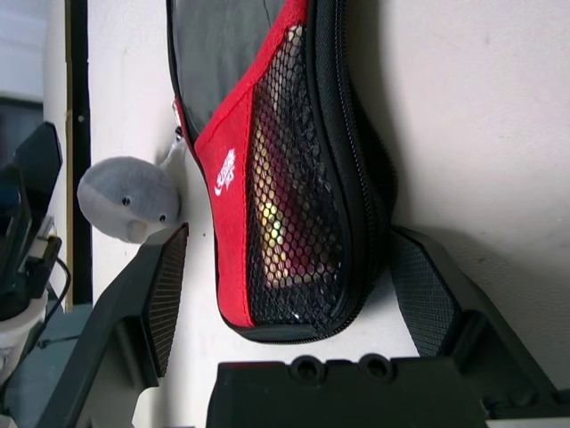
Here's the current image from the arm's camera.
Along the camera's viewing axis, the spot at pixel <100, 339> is 7 cm out.
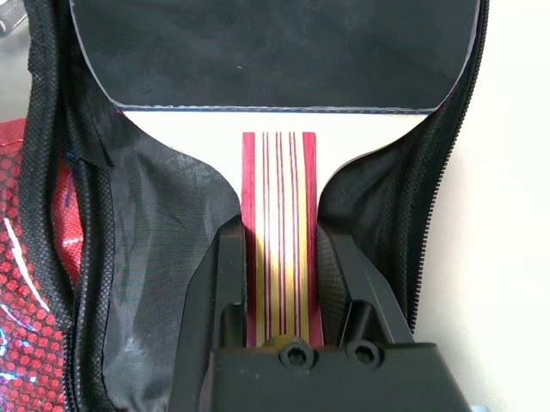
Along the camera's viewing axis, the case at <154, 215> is 14 cm out.
